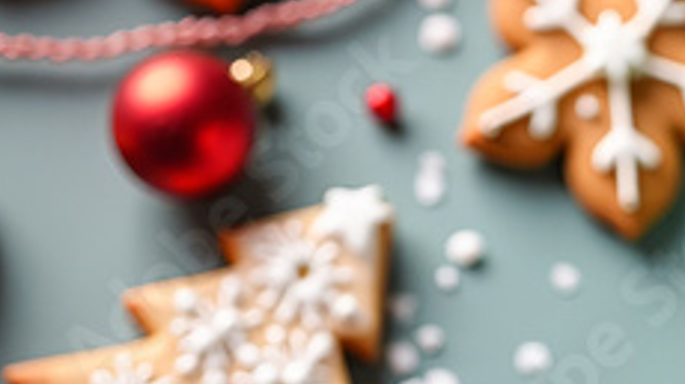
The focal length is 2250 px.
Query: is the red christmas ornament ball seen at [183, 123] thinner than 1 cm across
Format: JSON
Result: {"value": false}
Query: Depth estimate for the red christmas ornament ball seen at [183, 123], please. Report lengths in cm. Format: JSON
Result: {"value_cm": 42.4}
